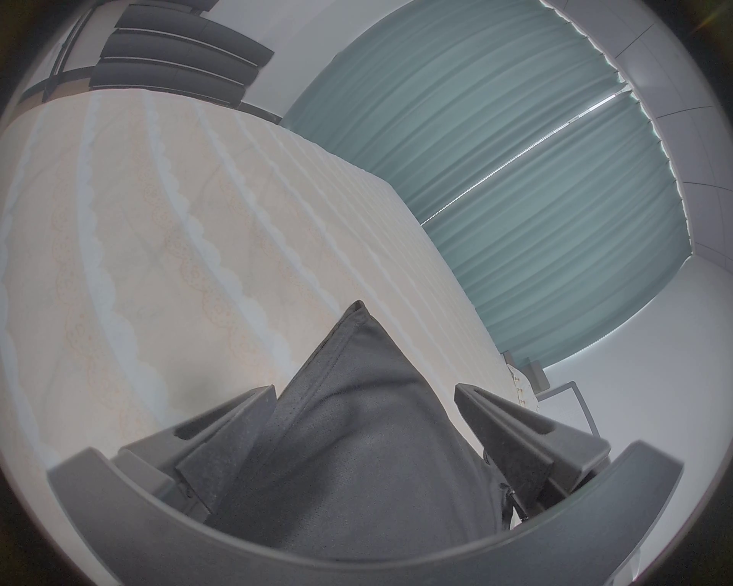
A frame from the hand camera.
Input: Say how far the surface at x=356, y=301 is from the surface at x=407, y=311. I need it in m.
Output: 0.132
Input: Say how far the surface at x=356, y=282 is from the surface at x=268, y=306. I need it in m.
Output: 0.129
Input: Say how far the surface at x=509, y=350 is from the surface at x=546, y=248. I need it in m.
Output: 0.933
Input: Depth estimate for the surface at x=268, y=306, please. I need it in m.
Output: 0.142
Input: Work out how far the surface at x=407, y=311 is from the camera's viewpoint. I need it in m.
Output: 0.326
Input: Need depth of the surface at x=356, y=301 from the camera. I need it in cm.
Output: 22.3
